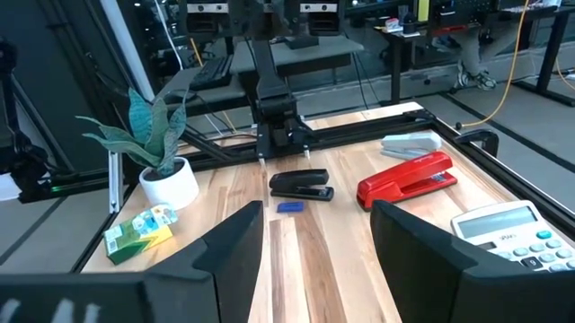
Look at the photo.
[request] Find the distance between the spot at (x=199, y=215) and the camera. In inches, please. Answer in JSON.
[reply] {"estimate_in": 21}
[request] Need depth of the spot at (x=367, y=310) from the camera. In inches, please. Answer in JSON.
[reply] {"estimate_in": 13}
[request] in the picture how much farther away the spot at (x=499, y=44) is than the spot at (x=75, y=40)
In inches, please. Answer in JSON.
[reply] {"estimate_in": 86}
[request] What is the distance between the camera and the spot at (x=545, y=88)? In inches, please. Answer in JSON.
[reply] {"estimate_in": 108}
